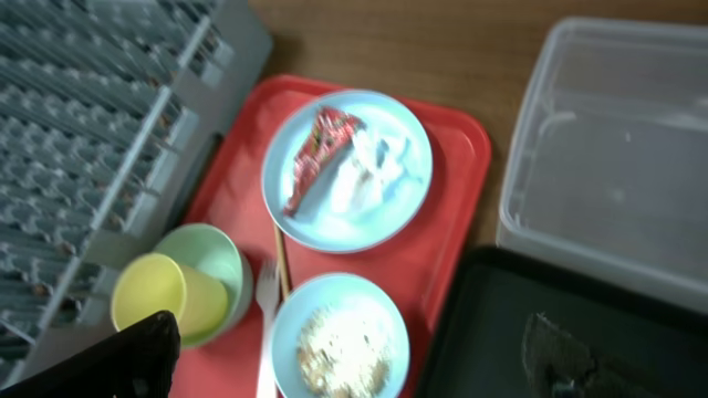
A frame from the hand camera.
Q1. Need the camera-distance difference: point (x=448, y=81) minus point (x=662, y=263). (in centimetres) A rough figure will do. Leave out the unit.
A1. 11

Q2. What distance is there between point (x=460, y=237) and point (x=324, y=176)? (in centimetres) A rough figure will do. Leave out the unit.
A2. 16

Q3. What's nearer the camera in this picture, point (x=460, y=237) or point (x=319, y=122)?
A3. point (x=460, y=237)

